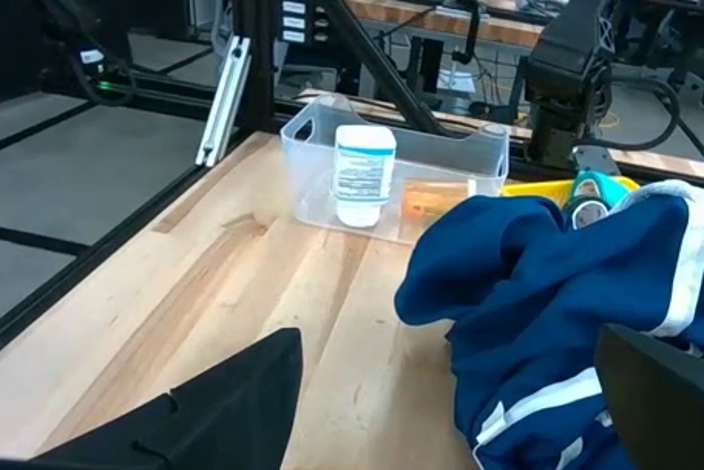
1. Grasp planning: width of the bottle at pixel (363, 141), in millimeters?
48 mm
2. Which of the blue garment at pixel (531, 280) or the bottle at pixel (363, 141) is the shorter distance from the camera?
The blue garment
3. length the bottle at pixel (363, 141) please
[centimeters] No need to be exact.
9 cm
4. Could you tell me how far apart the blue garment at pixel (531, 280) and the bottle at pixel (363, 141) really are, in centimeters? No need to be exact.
24 cm
